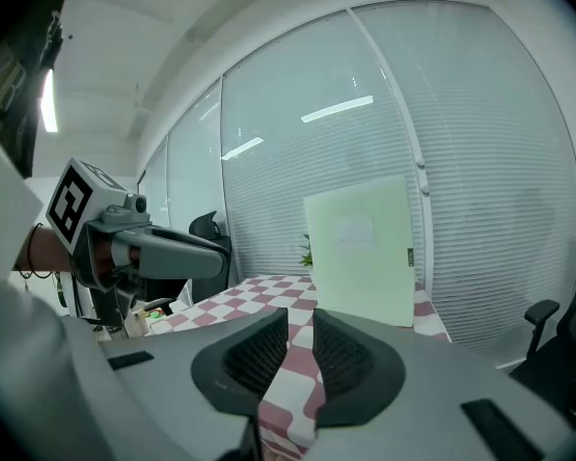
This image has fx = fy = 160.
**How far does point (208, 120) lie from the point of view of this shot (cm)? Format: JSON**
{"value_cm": 111.0}

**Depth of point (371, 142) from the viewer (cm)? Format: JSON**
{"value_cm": 58.3}

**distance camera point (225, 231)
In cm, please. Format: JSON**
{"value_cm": 106.4}

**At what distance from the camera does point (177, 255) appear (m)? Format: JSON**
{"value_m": 0.115}

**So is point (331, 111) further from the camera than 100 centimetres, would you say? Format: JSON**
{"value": false}

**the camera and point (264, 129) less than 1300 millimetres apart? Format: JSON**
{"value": true}

